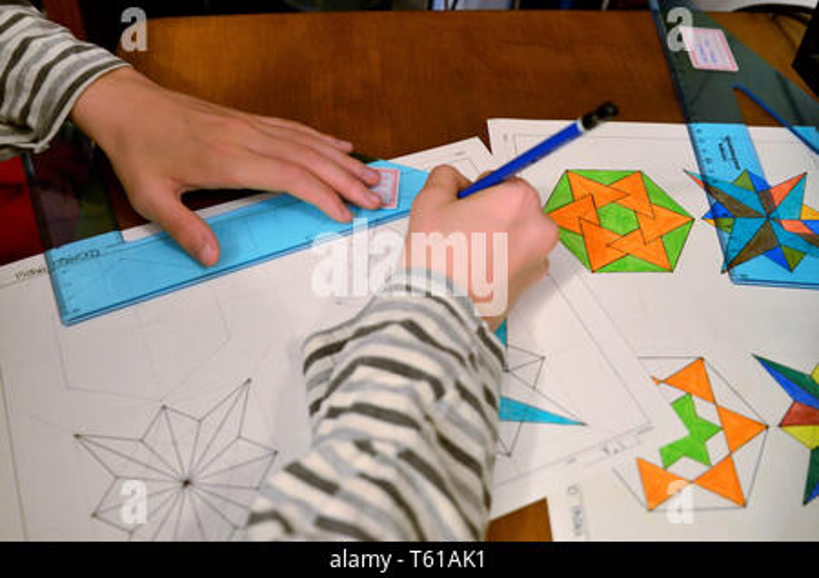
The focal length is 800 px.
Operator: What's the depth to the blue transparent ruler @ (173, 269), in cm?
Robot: 45.2 cm
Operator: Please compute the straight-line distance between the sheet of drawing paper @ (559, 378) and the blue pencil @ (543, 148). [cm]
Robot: 12.1 cm
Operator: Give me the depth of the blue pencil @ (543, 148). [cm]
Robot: 39.9 cm
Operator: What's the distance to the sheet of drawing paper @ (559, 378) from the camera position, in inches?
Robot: 16.6 in
